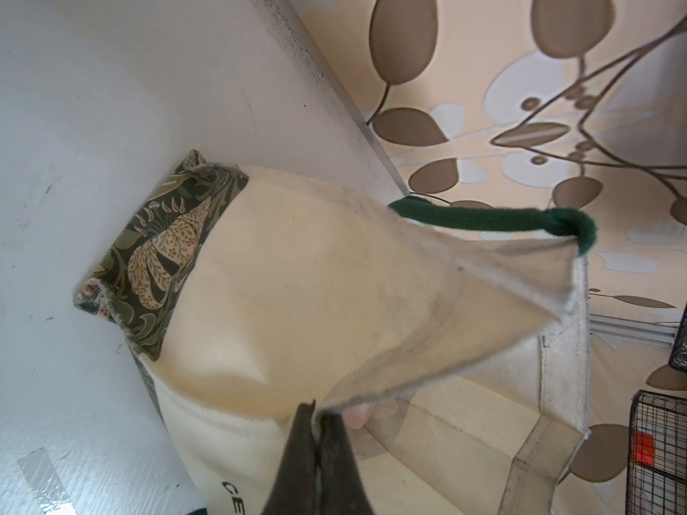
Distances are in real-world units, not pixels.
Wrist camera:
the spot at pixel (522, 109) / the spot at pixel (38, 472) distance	49.9 cm
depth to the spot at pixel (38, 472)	16.1 cm
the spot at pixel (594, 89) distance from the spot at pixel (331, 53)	26.4 cm
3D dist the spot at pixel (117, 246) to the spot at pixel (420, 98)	34.6 cm
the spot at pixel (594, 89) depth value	29.1 cm
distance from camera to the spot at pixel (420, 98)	35.6 cm
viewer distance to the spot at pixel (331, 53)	33.7 cm
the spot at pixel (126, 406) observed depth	19.5 cm
